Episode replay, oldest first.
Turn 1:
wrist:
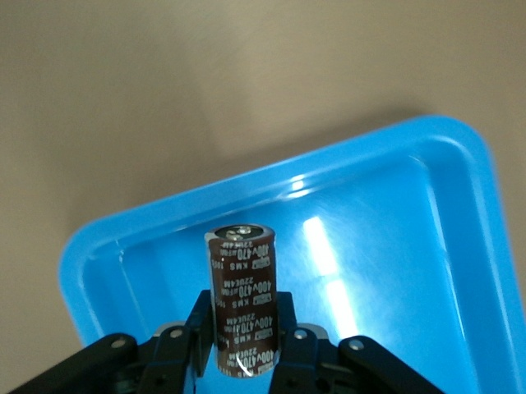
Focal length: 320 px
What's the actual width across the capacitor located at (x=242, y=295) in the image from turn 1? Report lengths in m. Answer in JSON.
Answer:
{"result_m": 0.027}
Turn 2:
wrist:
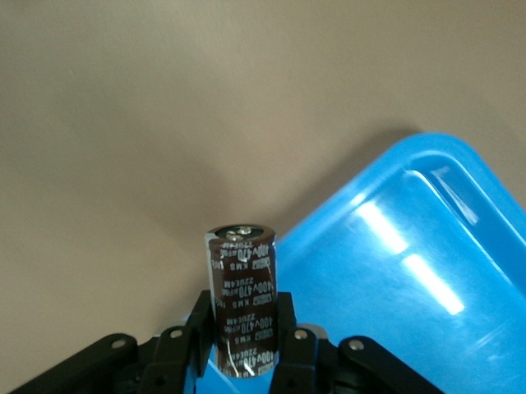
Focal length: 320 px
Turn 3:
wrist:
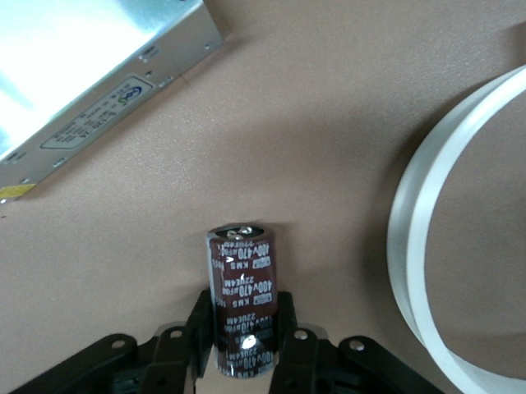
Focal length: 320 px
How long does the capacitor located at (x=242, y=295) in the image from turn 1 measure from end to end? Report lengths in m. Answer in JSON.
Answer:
{"result_m": 0.063}
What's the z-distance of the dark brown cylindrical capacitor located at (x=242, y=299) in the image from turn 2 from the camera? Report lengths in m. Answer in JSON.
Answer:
{"result_m": 0.126}
